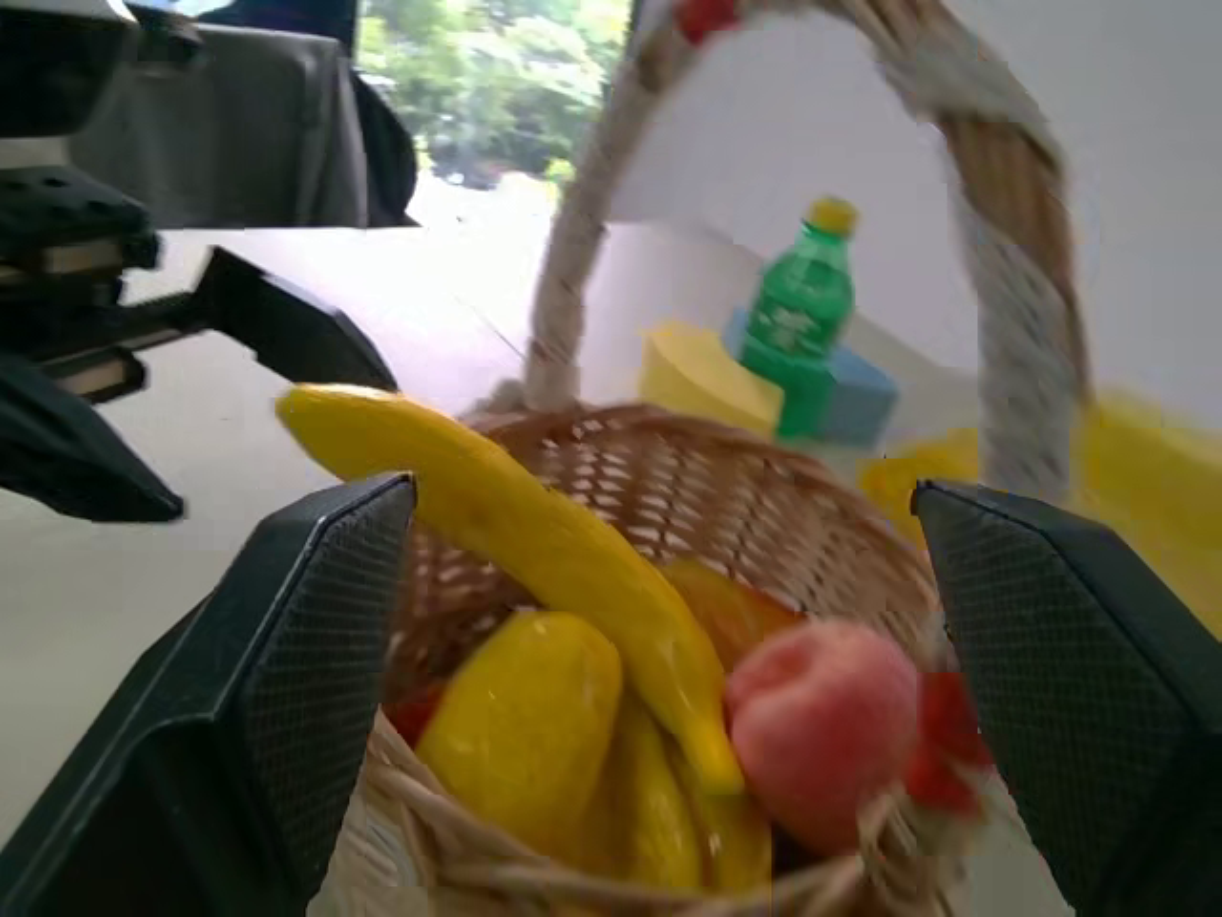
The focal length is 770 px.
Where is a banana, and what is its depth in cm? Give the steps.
Location: (535, 535)
Edges: (337, 387), (720, 712)
Apparent size = sqrt((720 - 337)^2 + (712 - 387)^2) = 502 px
Actual size ≈ 14.2 cm
Depth = focal length * actual size / apparent size = 770 * 14.2 / 502 = 21.8 cm
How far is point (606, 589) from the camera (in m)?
0.227
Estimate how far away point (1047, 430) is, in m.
0.119
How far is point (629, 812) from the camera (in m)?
0.203
